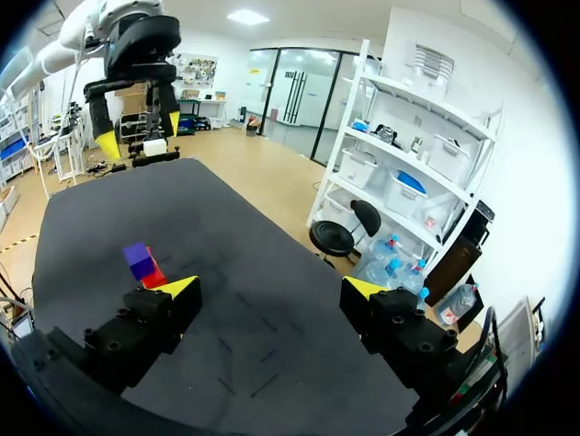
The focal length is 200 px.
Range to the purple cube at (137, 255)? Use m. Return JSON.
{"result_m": 0.17}

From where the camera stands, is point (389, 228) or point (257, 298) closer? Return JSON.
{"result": "point (257, 298)"}

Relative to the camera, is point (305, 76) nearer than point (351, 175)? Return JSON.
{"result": false}

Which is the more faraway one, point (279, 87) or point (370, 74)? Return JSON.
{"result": "point (279, 87)"}

